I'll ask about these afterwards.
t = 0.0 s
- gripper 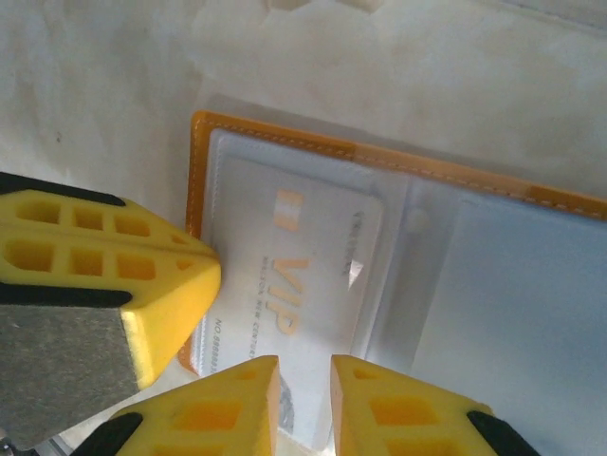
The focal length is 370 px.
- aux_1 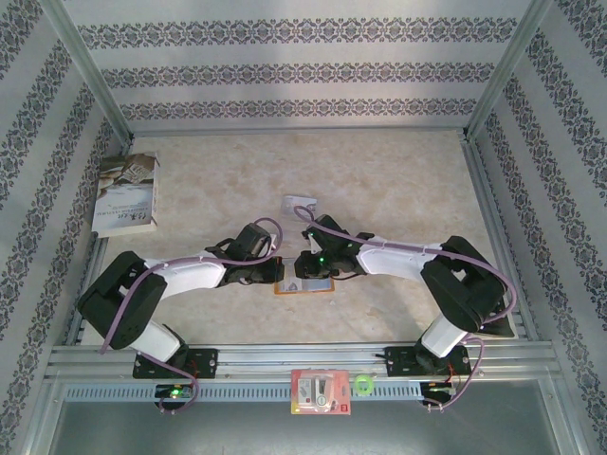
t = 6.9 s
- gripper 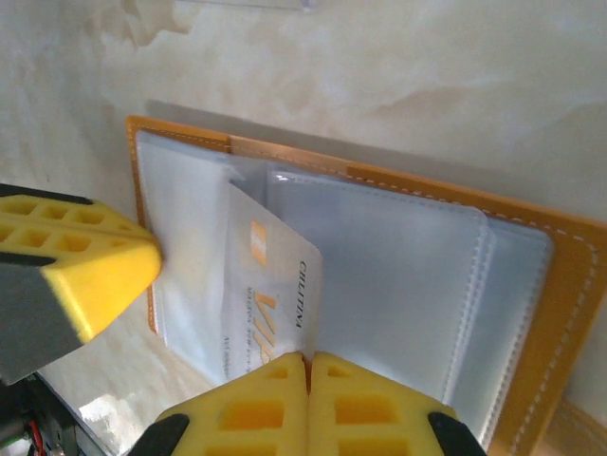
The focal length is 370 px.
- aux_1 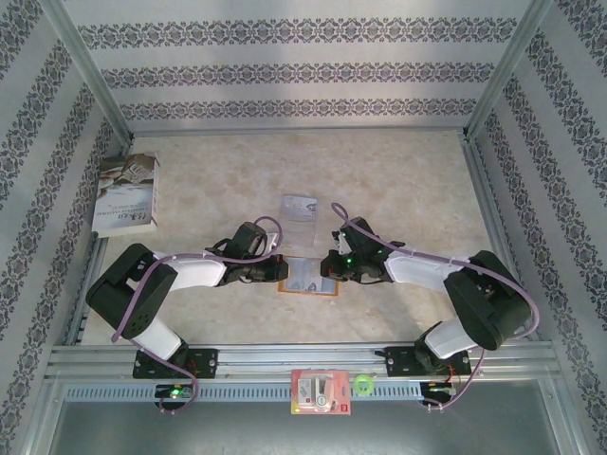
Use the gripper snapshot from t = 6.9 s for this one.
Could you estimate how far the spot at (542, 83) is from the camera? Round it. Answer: 7 centimetres
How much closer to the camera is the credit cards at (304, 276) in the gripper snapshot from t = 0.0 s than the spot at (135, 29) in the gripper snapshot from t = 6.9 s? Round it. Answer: 4 centimetres
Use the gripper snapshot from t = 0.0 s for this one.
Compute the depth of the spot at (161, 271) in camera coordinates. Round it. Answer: 10 centimetres
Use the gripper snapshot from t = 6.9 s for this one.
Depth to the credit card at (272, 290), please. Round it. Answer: 11 centimetres
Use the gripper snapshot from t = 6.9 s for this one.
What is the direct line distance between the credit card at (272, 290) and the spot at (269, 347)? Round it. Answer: 2 centimetres
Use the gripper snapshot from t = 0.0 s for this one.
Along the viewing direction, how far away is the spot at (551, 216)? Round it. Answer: 8 centimetres
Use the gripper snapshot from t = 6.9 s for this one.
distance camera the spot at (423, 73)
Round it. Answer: 8 centimetres
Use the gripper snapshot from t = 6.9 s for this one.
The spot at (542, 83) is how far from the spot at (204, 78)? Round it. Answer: 10 centimetres
